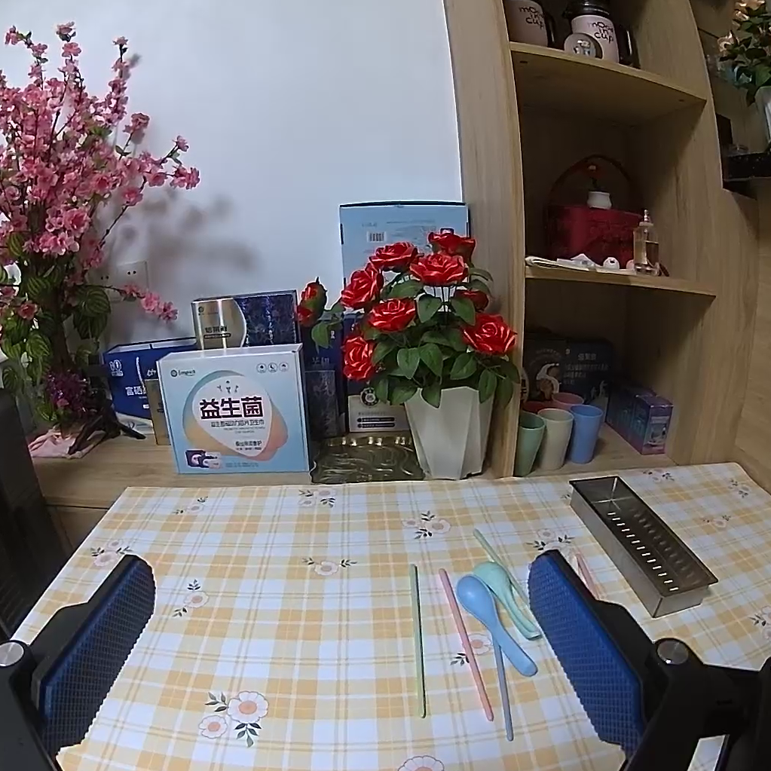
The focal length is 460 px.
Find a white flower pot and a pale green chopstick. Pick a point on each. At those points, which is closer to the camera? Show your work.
White flower pot: at (452, 433), depth ≈ 75.7 cm
Pale green chopstick: at (410, 566), depth ≈ 56.0 cm
Compare the depths: 56.0 < 75.7
Closer: pale green chopstick
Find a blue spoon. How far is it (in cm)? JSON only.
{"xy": [473, 593], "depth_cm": 47.7}
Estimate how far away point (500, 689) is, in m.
0.37
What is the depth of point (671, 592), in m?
0.39
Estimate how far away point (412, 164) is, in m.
0.92
